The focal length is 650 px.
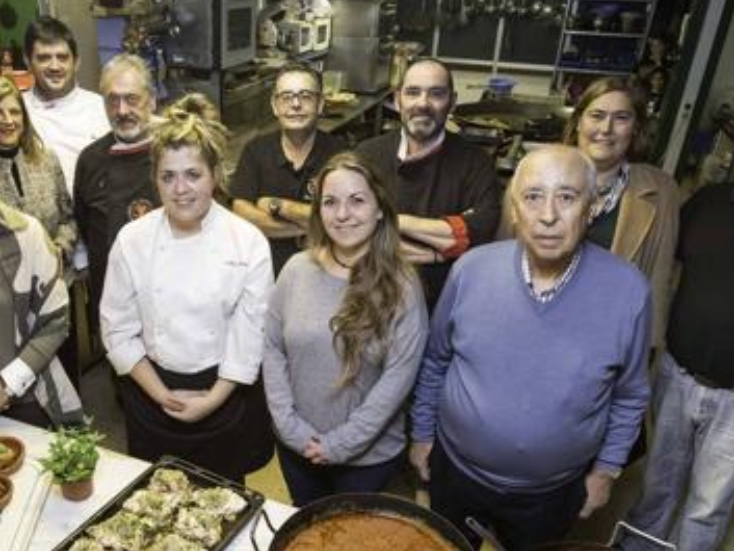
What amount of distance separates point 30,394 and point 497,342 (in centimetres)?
149

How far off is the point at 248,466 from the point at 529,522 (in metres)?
0.93

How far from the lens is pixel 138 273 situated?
1917 millimetres

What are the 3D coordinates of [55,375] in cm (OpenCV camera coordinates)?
(-106, 34, 206)

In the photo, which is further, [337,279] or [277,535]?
[337,279]

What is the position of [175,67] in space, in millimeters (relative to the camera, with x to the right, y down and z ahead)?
(-1210, -1301, 4035)

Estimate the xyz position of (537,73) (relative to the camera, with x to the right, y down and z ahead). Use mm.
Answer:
(2234, -2688, 9323)

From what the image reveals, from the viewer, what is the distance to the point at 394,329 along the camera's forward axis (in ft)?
5.90

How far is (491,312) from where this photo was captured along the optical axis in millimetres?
1726

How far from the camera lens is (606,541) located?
9.36 feet

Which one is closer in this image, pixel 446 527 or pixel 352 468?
pixel 446 527

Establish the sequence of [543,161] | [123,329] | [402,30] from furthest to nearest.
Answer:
[402,30], [123,329], [543,161]

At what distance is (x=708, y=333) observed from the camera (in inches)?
84.8

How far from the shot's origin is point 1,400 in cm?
181

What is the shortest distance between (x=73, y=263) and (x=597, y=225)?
2.12 metres

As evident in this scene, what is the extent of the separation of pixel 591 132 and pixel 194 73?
2708 millimetres

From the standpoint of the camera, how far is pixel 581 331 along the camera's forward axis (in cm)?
168

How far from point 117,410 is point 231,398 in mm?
1649

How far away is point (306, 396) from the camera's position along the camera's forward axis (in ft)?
6.13

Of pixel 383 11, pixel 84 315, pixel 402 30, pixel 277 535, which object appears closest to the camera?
pixel 277 535

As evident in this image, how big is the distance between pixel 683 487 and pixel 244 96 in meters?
3.58

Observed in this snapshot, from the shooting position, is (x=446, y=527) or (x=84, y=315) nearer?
(x=446, y=527)

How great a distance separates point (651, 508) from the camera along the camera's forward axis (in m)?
2.49
